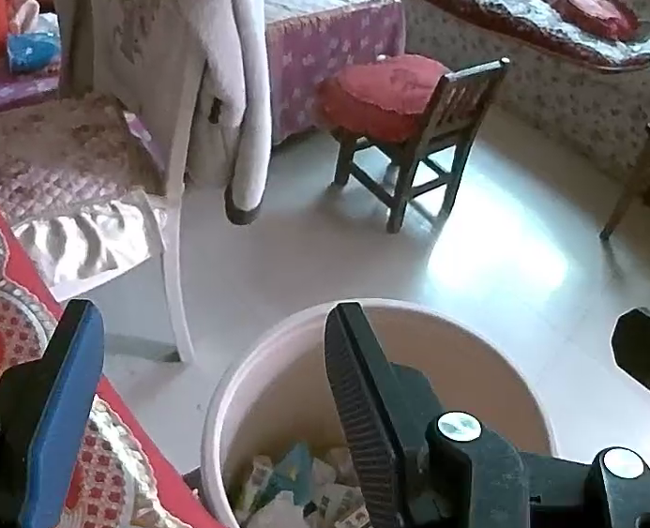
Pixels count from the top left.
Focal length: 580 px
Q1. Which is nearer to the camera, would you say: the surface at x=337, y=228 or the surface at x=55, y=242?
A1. surface at x=55, y=242

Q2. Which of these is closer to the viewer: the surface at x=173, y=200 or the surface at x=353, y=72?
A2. surface at x=173, y=200

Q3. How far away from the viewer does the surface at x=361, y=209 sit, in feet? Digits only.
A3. 5.5

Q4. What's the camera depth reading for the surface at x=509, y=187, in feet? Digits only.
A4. 6.2

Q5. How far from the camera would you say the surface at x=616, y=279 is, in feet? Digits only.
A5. 5.4

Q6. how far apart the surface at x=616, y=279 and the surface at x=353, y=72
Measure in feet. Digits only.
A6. 3.4

